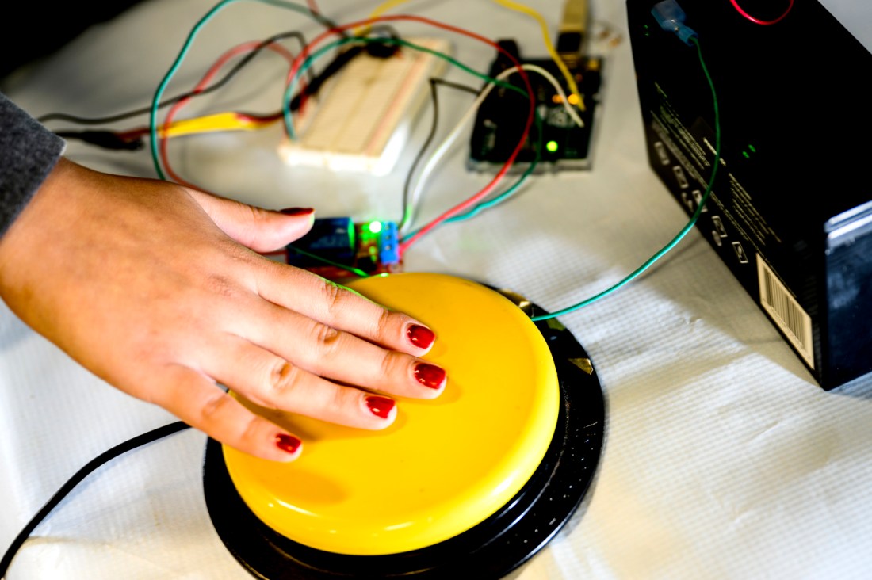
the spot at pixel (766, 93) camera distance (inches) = 16.4
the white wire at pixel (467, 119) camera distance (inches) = 21.0
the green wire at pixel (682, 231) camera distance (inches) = 18.2
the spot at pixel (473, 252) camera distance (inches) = 19.5
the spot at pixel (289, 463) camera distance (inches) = 16.2
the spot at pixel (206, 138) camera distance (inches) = 22.2
